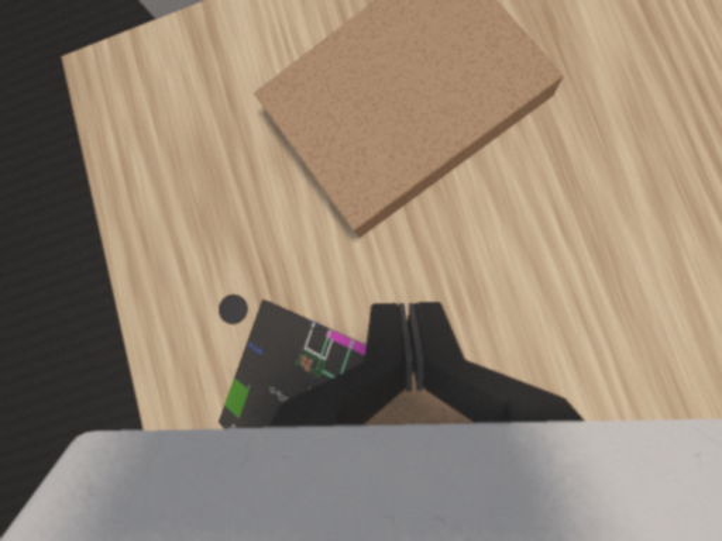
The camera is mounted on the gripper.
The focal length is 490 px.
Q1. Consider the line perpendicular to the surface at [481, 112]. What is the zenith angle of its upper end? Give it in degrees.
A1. 0

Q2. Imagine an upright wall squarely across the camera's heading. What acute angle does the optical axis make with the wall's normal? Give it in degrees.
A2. 79

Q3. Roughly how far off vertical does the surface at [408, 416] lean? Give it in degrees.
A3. 90

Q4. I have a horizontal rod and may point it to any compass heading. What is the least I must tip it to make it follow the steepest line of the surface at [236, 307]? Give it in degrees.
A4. 0

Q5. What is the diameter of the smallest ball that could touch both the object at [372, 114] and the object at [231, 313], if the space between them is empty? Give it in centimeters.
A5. 8.6

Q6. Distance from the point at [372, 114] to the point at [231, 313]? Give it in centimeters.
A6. 15.8

